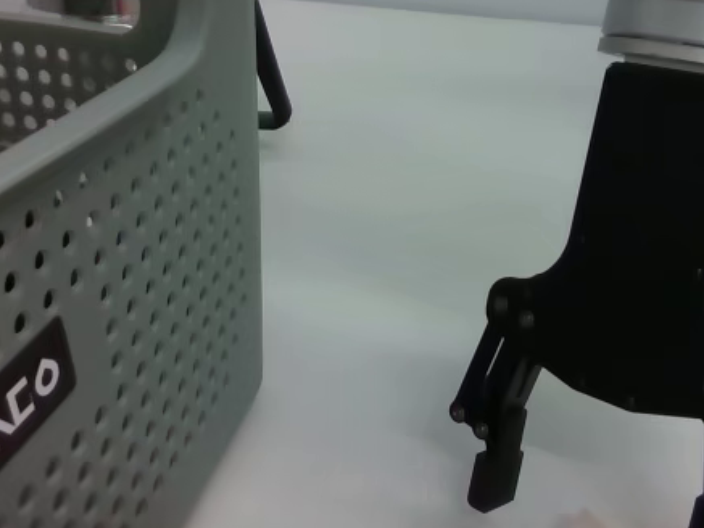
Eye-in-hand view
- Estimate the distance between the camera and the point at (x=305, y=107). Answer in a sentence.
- That's 64.8 centimeters.
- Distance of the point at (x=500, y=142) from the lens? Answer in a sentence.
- I'd estimate 59.5 centimeters.
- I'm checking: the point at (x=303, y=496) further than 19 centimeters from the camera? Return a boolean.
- true
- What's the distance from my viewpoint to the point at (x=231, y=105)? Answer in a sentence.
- It's roughly 30.4 centimeters from the lens.
